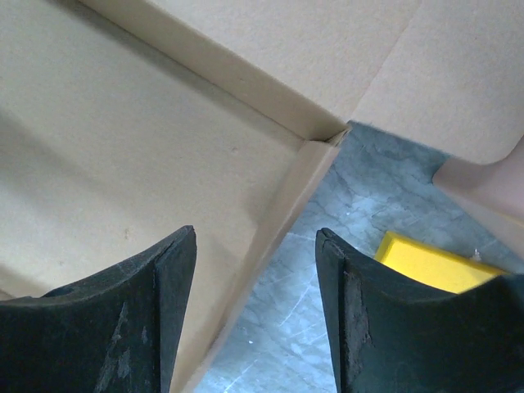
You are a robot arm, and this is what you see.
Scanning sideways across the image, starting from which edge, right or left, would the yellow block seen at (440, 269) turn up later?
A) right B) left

B

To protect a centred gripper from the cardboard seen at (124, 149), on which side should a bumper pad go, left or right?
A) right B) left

B

